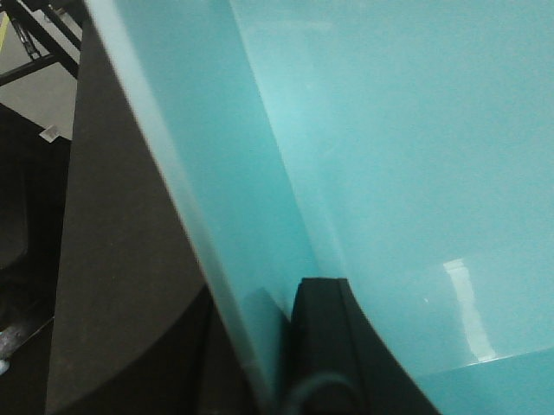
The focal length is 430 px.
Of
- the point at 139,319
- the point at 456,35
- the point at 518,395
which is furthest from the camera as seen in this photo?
the point at 139,319

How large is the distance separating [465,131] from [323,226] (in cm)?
7.7

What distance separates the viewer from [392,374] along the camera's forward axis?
0.242 feet

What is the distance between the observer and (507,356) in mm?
214

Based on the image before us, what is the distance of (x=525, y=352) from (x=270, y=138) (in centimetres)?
16.3

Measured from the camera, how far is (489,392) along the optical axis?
0.21m

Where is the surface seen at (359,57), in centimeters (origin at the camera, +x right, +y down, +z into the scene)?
(3.9, -5.6, 18.2)

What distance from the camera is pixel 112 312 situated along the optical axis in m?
0.47

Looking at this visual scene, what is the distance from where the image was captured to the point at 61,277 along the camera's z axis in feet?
1.76

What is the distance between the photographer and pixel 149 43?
0.265ft

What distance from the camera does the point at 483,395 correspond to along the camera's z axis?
208 millimetres

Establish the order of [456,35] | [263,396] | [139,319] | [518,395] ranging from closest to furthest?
[263,396] < [456,35] < [518,395] < [139,319]

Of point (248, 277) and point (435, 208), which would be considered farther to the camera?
point (435, 208)

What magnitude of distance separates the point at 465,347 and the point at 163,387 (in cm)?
19.5

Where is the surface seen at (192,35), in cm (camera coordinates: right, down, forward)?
(-2.0, -4.1, 11.4)

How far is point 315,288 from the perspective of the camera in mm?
101

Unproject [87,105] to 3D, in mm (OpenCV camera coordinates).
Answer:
(-267, -124, 642)

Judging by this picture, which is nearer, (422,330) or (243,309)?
(243,309)

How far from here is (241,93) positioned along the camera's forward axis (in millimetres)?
156

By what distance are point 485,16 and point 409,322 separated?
0.15 meters

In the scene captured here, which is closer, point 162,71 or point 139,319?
point 162,71

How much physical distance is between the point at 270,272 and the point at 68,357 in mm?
446

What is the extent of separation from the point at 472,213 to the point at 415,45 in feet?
0.27
